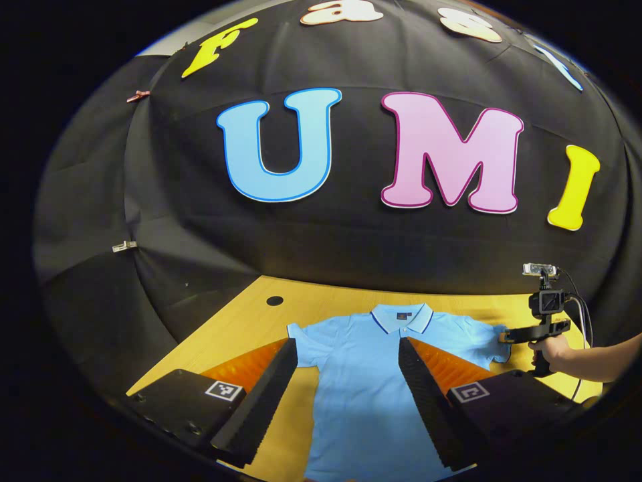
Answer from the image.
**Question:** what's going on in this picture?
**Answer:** a light blue polo shirt is laid out on a wooden table in front of a black backdrop with colorful letters, with a gripper in the foreground and a hand holding another device at the right.

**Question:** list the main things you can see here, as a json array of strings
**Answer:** ["polo shirt", "table", "black cloth backdrop", "colorful letters", "gripper fingers", "hand", "handheld device", "cable"]

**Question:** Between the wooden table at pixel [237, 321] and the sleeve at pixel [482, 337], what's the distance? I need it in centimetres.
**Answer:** 64.1 centimetres

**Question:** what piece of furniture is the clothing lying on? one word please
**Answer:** table

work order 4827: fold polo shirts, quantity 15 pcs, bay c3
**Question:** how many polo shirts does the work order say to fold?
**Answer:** 15 pcs

